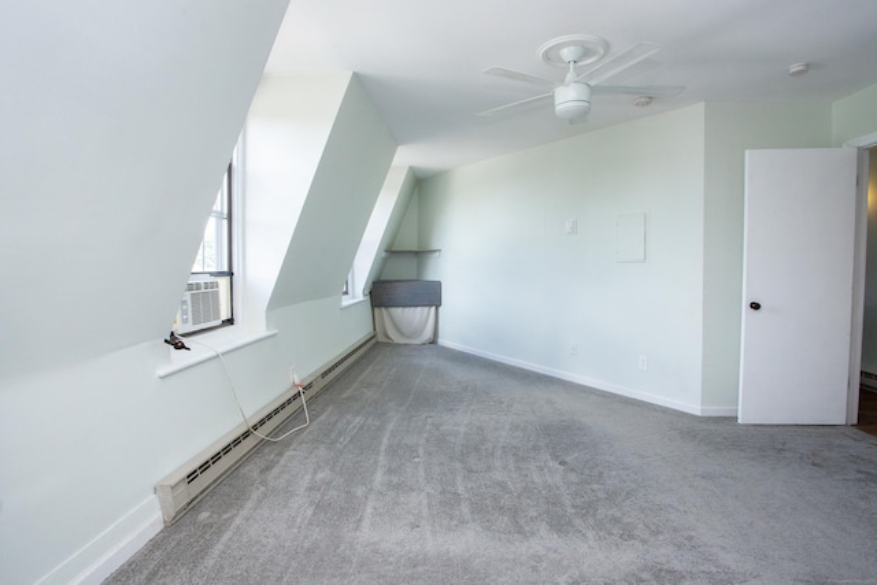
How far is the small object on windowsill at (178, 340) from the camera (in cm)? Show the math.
Edge pixels: (169, 333), (190, 350)
True size ≈ 12.6 cm
Size in pixels = √((190 − 169)² + (350 − 333)²) = 27 px
Focal length ≈ 420 px
Distance from the camera = focal length × true size ÷ size in pixels = 420 × 12.6 ÷ 27 = 196.0 cm
